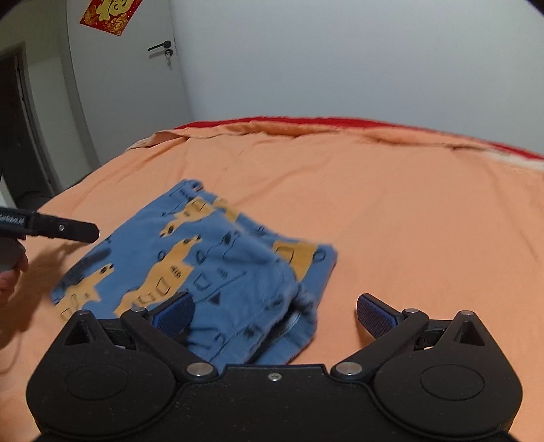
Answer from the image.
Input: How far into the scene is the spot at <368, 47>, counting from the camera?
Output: The camera is 96.5 centimeters from the spot at <368, 47>.
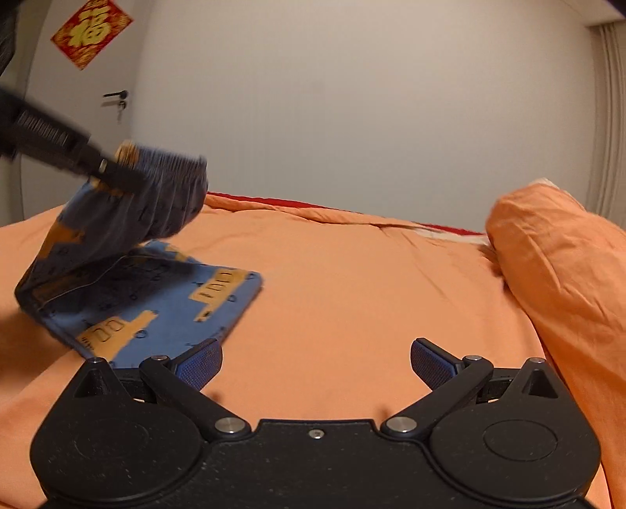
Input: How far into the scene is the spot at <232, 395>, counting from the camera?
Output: The camera is 16.9 centimeters from the spot at <232, 395>.
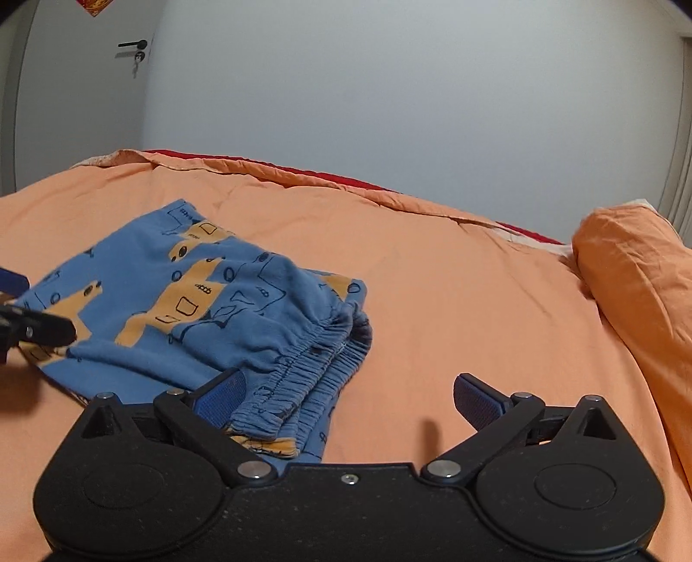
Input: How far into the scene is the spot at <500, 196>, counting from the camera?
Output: The camera is 145.4 centimeters from the spot at <500, 196>.
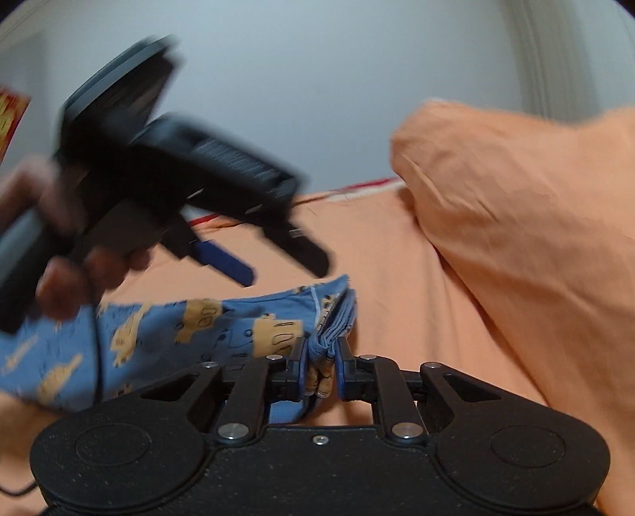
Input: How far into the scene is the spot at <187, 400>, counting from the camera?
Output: The camera is 6.5 centimeters from the spot at <187, 400>.
